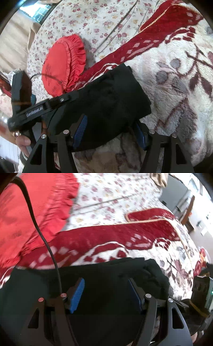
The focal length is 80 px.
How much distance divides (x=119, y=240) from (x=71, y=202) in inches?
7.73

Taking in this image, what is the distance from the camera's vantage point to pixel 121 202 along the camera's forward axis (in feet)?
1.070

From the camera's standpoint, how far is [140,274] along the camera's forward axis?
0.155 m

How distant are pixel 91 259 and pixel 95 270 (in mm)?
34

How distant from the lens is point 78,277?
5.36 inches

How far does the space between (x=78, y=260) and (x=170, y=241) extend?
1.290 feet

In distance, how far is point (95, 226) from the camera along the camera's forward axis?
24.4 centimetres

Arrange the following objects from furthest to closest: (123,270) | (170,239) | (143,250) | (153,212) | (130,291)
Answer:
(153,212) → (170,239) → (143,250) → (123,270) → (130,291)

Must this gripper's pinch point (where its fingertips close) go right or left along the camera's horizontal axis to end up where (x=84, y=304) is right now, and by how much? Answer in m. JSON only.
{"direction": "left", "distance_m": 0.033}

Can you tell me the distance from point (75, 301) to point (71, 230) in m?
0.205

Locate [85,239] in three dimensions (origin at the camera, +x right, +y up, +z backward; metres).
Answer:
(-0.052, 0.054, -0.202)

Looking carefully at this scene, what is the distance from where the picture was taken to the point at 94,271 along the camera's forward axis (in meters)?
0.146

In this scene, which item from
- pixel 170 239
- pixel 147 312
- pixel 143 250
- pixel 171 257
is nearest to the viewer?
pixel 147 312

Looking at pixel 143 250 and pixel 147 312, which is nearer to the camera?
pixel 147 312

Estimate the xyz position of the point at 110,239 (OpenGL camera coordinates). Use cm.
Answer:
(1.4, 5.8, -22.1)

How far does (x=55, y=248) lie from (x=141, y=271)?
0.200 metres

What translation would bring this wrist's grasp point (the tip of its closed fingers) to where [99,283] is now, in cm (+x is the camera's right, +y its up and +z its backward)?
(-1.0, -0.5, -0.6)

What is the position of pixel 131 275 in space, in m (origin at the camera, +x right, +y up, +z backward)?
(0.050, -0.030, -0.151)

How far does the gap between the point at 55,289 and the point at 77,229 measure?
176 millimetres

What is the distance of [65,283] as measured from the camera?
0.417 ft

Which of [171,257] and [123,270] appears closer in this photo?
[123,270]

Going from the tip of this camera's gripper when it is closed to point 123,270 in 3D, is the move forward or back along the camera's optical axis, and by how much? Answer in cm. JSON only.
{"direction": "forward", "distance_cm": 2.3}

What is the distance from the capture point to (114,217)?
0.354 m

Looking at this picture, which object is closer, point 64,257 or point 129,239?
point 64,257

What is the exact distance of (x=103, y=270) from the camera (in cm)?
14.9

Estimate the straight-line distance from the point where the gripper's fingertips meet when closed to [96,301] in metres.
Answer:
0.037

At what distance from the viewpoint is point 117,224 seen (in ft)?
0.918
